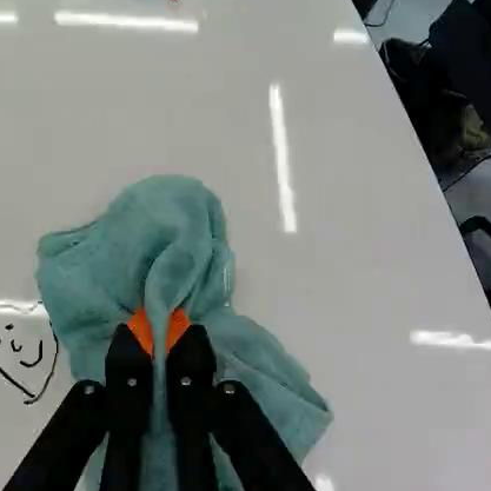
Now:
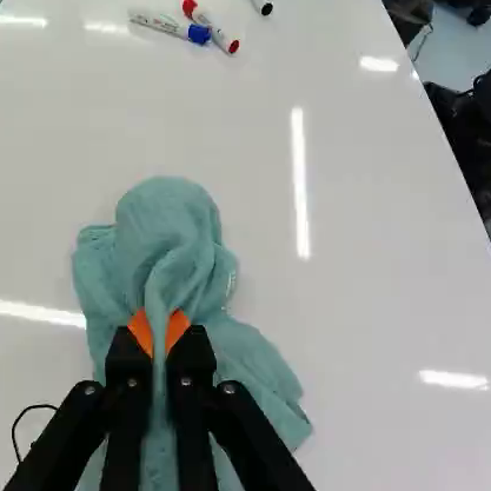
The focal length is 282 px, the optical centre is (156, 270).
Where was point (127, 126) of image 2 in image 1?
[75, 66]
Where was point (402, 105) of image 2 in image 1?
[339, 34]
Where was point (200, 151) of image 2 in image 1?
[146, 83]
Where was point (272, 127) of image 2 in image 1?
[214, 59]
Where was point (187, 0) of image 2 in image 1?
out of view
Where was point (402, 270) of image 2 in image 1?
[335, 172]
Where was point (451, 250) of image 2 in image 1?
[383, 153]
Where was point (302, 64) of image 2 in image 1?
[243, 3]
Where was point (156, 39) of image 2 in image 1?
out of view
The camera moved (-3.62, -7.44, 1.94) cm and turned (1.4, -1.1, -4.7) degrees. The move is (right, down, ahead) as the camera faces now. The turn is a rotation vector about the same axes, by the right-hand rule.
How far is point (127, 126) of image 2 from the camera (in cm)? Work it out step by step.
Same point in image 1: (75, 66)
Lens distortion: small
Without the rotation = (75, 66) rotated by (-1.4, 1.1, 4.7) degrees = (98, 72)
Disparity in y = 72 - 126 = -54 px
Pixels from centre = 72 - 270 = -198 px
Depth = (focal length × move down - pixels from centre × move ahead) / disparity = (282 × (-7.44) - (-198) × 1.94) / (-54) = (-2098.08 - (-384.12)) / (-54) = -1713.96 / (-54) = 31.7 cm
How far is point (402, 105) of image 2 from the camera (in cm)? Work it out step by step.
Same point in image 1: (339, 34)
Lens distortion: too large to triangulate
Estimated depth ≈ 34.7 cm
